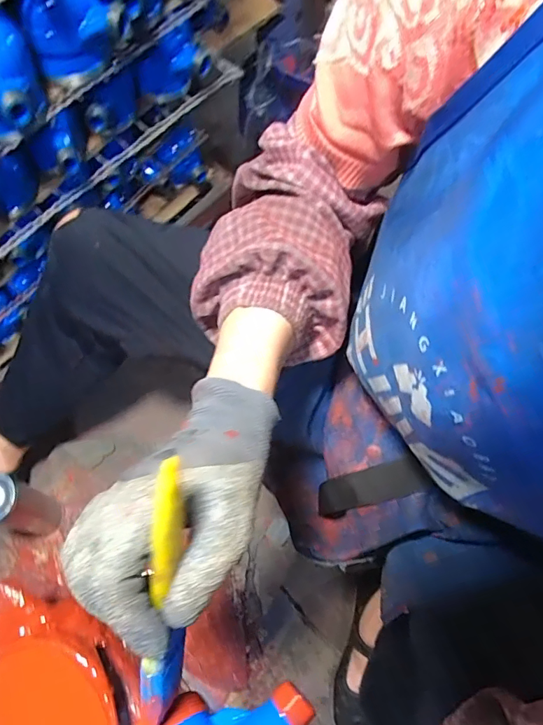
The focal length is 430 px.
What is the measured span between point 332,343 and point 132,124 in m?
0.468

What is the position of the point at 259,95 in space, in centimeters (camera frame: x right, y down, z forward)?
(-3.1, -39.8, 78.4)

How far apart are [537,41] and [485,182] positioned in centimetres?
4.3

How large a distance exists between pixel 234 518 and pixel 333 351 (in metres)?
0.176

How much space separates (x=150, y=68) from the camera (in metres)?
0.574

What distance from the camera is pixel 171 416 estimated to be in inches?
28.97

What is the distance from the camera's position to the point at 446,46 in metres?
0.235

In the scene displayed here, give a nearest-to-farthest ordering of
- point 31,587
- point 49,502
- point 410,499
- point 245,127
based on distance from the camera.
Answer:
point 410,499 → point 31,587 → point 49,502 → point 245,127

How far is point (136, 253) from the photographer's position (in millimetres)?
462

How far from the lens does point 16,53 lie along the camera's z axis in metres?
0.440

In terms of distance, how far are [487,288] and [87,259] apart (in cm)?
39.1

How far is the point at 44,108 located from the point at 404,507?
531 mm

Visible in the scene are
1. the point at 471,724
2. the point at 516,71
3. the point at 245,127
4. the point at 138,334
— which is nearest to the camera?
the point at 516,71

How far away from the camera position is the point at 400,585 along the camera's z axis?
37.0cm

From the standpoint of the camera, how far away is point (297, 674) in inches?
23.07

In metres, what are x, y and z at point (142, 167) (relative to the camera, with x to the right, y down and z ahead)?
(-0.209, -0.287, 0.723)

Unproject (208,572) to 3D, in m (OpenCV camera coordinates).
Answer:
(-0.029, 0.096, 0.179)

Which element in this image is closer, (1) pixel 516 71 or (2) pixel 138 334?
(1) pixel 516 71

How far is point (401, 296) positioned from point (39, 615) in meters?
0.482

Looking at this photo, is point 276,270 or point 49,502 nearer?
point 276,270

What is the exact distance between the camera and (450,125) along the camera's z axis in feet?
0.780

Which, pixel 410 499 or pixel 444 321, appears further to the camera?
pixel 410 499

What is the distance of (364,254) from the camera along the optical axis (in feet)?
1.284
